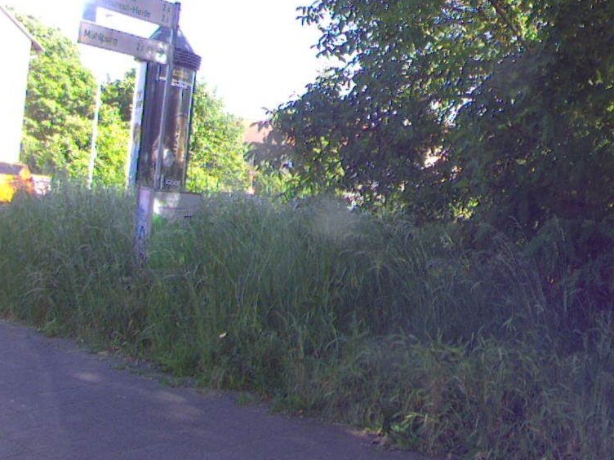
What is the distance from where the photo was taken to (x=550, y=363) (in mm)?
5425

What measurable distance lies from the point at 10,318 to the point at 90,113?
119 ft

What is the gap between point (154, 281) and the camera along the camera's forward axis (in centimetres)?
738

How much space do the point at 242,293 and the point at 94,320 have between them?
56.8 inches

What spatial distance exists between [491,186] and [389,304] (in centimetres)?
160

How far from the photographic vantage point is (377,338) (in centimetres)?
642

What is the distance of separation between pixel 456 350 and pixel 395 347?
112cm

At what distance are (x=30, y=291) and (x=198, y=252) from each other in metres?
1.50

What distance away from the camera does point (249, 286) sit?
21.9 ft

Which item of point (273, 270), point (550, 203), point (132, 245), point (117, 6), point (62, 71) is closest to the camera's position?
point (273, 270)

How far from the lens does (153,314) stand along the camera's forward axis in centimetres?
683

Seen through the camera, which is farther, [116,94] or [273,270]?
[116,94]

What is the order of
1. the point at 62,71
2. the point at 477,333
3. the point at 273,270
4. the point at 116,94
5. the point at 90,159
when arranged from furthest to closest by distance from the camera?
the point at 62,71, the point at 116,94, the point at 90,159, the point at 273,270, the point at 477,333

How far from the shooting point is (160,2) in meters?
8.17

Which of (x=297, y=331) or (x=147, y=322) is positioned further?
(x=147, y=322)

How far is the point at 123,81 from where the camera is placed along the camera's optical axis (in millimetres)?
44380

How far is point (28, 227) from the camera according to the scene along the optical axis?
27.3 feet

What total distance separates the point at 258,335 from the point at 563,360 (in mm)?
2395

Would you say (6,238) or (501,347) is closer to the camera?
(501,347)

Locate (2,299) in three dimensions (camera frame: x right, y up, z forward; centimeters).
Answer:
(-282, -63, 813)

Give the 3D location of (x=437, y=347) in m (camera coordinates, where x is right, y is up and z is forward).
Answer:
(0.87, -0.75, 5.28)

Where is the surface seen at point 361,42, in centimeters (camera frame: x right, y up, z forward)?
(72, 232, 1035)

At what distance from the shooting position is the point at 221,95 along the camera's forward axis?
44.9 m
